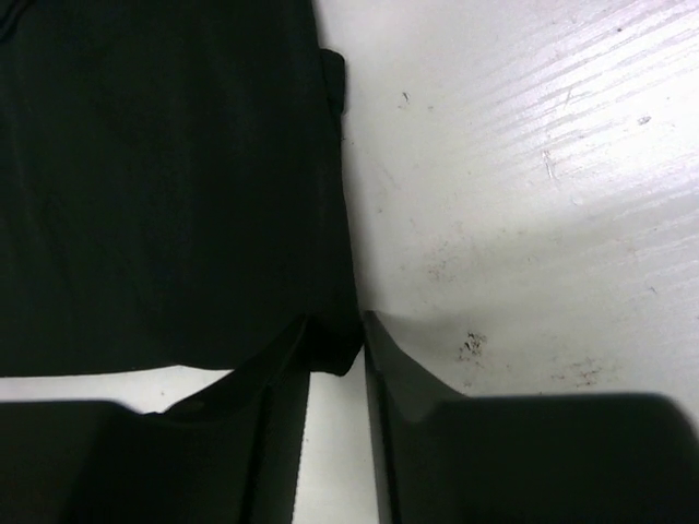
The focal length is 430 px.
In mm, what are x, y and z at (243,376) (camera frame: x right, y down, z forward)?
(-23, 24, 92)

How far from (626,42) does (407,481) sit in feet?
0.365

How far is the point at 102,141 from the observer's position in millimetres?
206

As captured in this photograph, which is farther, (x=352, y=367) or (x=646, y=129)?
(x=352, y=367)

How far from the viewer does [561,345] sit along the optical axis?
0.397ft

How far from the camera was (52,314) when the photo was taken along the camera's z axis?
0.848ft

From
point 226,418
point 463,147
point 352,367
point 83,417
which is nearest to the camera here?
point 83,417

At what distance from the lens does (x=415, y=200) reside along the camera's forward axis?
0.446ft

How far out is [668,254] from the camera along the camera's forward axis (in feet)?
0.344

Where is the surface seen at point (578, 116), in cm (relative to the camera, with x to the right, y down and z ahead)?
(5.9, -3.9, 11.0)

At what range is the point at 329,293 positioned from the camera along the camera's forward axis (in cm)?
15.3

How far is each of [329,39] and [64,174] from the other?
0.170 meters

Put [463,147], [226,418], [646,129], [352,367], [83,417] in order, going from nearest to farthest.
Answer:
[83,417], [226,418], [646,129], [463,147], [352,367]

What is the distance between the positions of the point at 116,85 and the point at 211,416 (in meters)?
0.186

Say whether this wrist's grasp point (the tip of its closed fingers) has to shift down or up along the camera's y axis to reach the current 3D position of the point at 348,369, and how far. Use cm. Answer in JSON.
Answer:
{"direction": "down", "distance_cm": 1.9}

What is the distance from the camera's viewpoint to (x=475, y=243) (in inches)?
5.07

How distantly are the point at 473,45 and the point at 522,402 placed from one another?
115mm

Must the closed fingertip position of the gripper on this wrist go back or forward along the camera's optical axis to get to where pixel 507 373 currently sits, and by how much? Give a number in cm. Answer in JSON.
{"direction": "back", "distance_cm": 1.9}

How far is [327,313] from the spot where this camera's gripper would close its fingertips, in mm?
7

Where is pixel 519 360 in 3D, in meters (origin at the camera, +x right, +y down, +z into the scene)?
(0.050, 0.028, 0.128)

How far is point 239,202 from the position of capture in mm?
167

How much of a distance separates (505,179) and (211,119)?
0.113m

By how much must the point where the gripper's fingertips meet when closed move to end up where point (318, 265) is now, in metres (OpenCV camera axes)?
(-0.007, -0.019, 0.004)

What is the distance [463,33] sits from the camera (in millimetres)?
120

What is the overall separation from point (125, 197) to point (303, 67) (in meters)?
0.116

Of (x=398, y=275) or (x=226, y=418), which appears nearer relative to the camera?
(x=226, y=418)

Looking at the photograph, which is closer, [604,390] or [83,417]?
[83,417]
